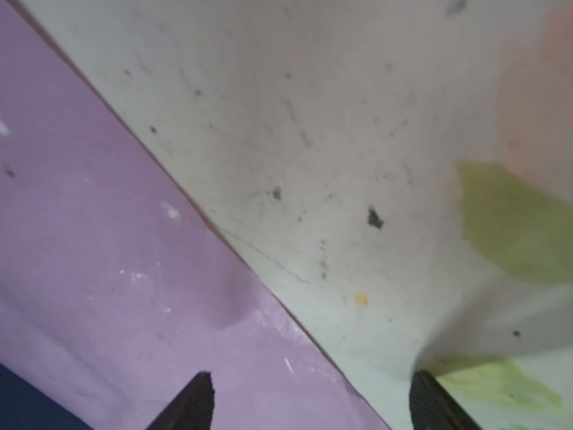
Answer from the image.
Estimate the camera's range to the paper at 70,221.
10.6 centimetres
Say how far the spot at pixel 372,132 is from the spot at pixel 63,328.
17.2 centimetres
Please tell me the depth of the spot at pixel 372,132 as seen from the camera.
6.0 centimetres
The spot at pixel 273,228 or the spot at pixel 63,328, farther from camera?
the spot at pixel 63,328
